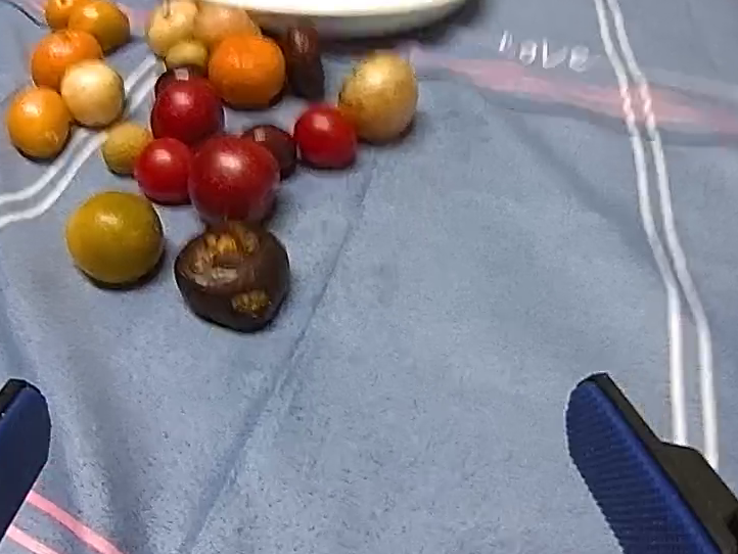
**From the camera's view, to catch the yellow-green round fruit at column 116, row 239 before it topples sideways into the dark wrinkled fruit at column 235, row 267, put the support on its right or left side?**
Right

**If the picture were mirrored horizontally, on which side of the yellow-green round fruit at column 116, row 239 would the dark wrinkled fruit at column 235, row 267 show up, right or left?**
Left

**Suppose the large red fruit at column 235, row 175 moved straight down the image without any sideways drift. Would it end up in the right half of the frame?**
No

